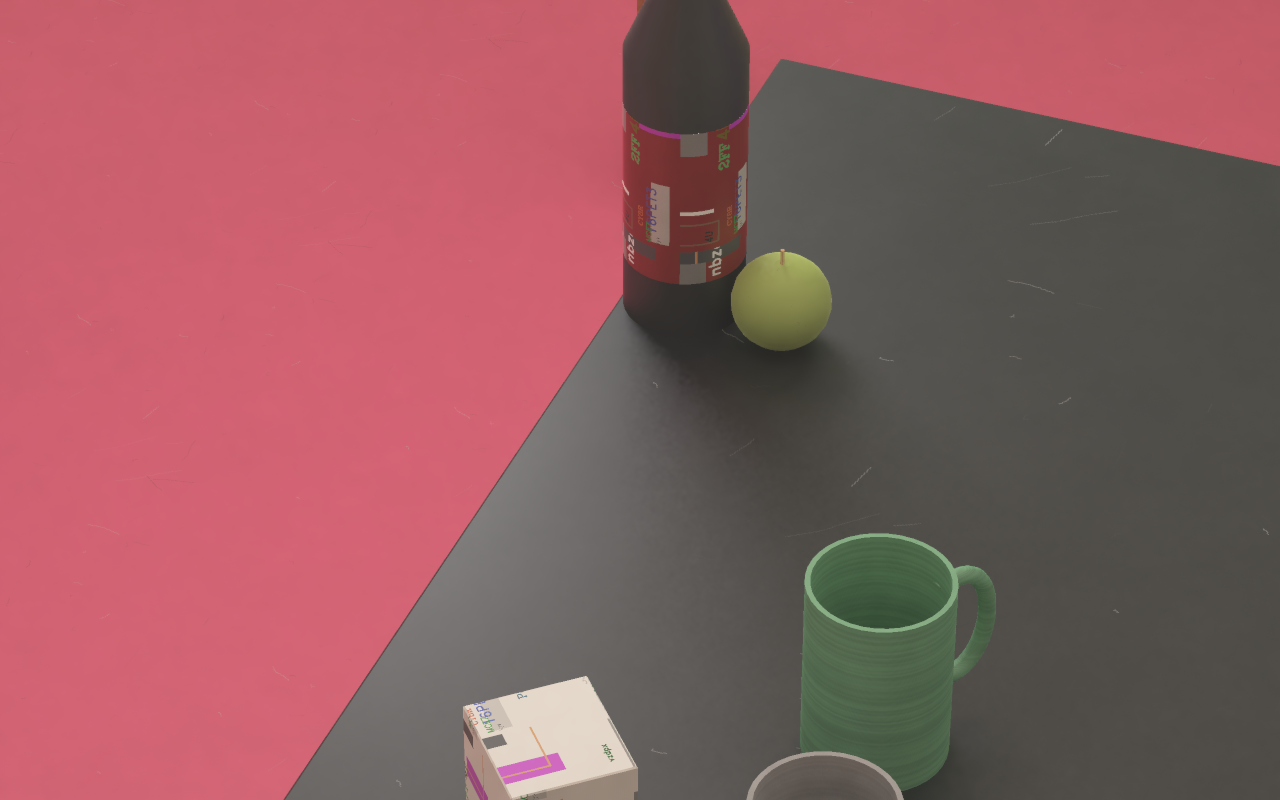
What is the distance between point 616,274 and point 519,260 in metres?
0.095

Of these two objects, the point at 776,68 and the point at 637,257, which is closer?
the point at 637,257

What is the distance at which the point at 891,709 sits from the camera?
91.07 inches

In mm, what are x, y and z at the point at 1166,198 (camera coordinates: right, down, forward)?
(337, -129, 2790)

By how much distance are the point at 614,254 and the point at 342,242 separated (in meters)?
0.260

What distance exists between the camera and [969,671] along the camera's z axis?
2.389 meters

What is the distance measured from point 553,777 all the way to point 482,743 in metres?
0.044

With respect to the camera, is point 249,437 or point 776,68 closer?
point 776,68

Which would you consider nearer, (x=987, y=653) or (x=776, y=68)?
(x=987, y=653)

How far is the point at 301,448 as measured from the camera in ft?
12.795

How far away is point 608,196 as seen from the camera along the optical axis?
4209 millimetres

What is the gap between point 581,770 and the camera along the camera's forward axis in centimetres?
217.5

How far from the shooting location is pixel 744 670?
243.0cm

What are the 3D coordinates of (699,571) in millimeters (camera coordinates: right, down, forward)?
(34, 98, 2497)

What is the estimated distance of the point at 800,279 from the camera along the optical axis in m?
2.631

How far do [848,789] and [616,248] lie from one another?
193.6 centimetres

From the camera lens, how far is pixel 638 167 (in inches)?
102.82
